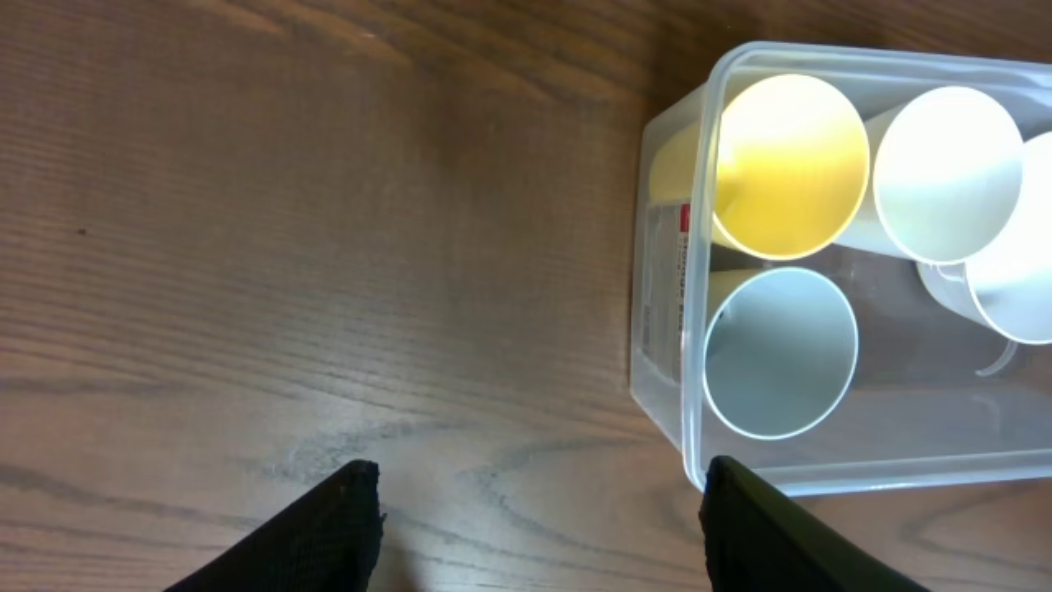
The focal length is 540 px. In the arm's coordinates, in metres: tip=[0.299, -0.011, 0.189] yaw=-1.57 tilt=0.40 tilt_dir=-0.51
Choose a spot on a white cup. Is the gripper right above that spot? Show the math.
White cup: pixel (941, 198)
Spot straight below the gripper: (453, 318)
Offset right in the image: about 0.220 m
Offset up in the image: about 0.066 m
Image right, in the arm's axes = (cos(yaw), sin(yaw)) = (cos(-1.57), sin(-1.57)) = (0.001, -1.000)
Image up, in the arm's axes = (-sin(yaw), cos(yaw)) = (1.000, 0.001)
Move = offset right * image right + offset up * image up = 0.220 * (0.001, -1.000) + 0.066 * (1.000, 0.001) = (0.066, -0.220) m
New position = tip + move = (0.299, -0.011) + (0.066, -0.220) = (0.365, -0.231) m
Length of the move = sqrt(0.066^2 + (-0.220)^2) = 0.230 m
Lined up (within 0.02 m)? 0.230 >= 0.02, so no
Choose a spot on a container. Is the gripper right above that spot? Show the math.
Container: pixel (941, 420)
Spot straight below the gripper: (453, 318)
Offset right in the image: about 0.334 m
Offset up in the image: about -0.076 m
Image right, in the arm's axes = (cos(yaw), sin(yaw)) = (cos(-1.57), sin(-1.57)) = (0.001, -1.000)
Image up, in the arm's axes = (-sin(yaw), cos(yaw)) = (1.000, 0.001)
Move = offset right * image right + offset up * image up = 0.334 * (0.001, -1.000) + (-0.076) * (1.000, 0.001) = (-0.076, -0.334) m
New position = tip + move = (0.299, -0.011) + (-0.076, -0.334) = (0.223, -0.345) m
Length of the move = sqrt((-0.076)^2 + (-0.334)^2) = 0.343 m
Lined up (within 0.02 m)? 0.343 >= 0.02, so no
